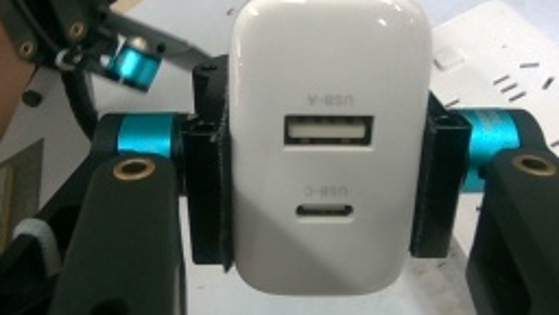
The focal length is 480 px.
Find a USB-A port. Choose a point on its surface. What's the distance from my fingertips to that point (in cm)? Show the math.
Where the fingertips would meet: at (305, 145), depth ≈ 11.2 cm
USB-A port: at (311, 130), depth ≈ 8.6 cm
Ahead = object depth − fingertip depth = 8.6 − 11.2 = -2.6 cm
Right of the fingertips ≈ -0.1 cm
Down from the fingertips ≈ -0.4 cm
Distance = √(ahead² + right² + down²) = √((-2.6)² + (-0.1)² + (-0.4)²) = 2.6 cm
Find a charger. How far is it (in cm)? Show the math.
Location: (330, 44)
Edges: (231, 131), (420, 150)
Size in pixels = √((420 − 231)² + (150 − 131)²) = 190 px
Actual size ≈ 3.5 cm
Depth = focal length × actual size / size in pixels = 480 × 3.5 / 190 = 8.8 cm
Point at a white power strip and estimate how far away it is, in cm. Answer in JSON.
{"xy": [501, 68], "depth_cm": 22.5}
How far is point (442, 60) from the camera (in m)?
0.241
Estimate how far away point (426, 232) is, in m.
0.094
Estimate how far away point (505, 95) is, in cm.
21.5
